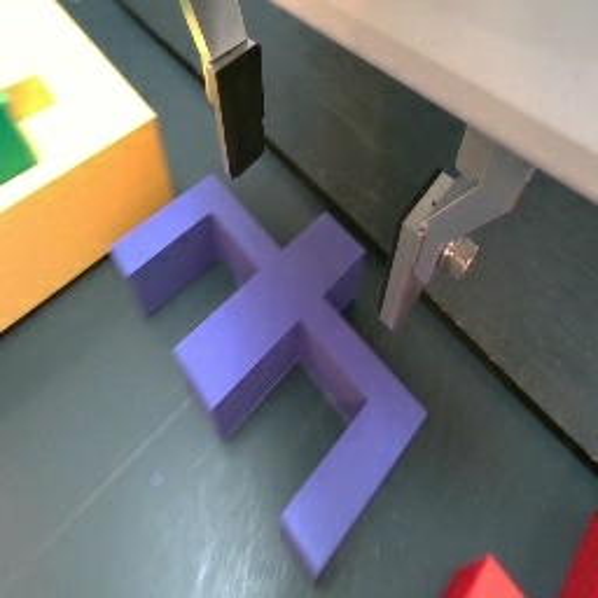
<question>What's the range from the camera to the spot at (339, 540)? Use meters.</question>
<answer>0.133 meters</answer>
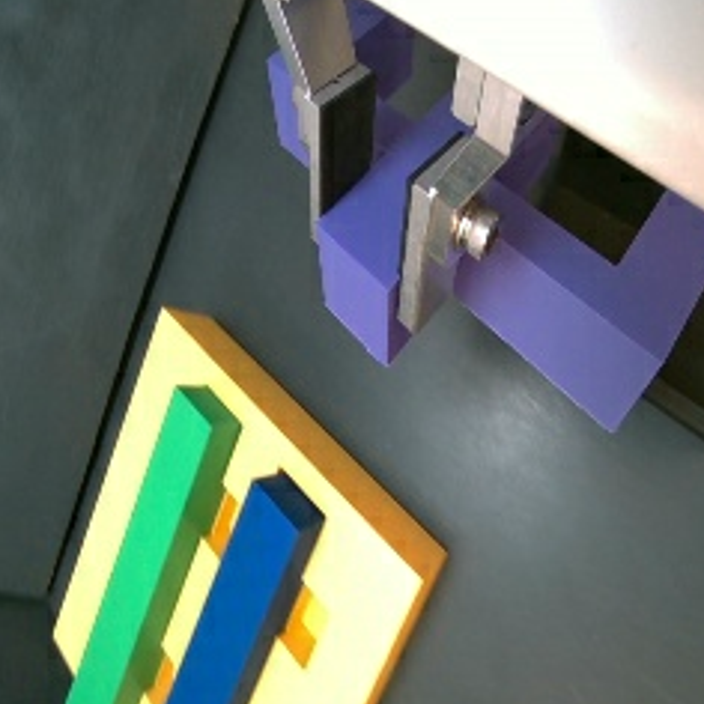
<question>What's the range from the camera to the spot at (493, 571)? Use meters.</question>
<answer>0.280 meters</answer>
